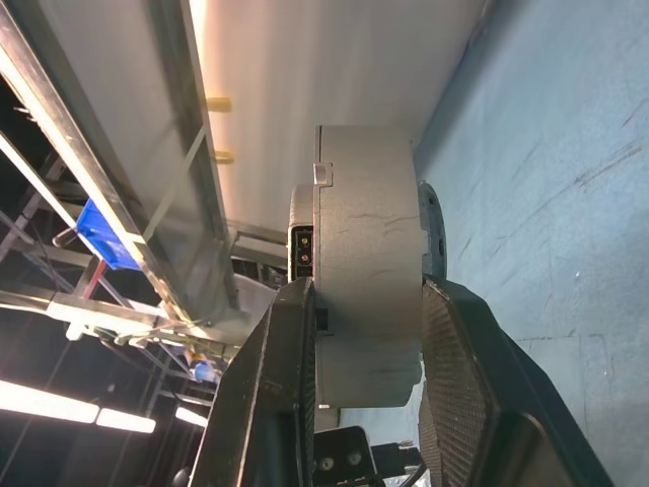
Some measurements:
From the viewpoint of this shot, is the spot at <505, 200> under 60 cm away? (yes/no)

yes

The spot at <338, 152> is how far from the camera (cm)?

11

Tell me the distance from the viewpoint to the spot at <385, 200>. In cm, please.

10

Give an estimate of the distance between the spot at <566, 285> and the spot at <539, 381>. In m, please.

0.19

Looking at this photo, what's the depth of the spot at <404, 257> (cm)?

9

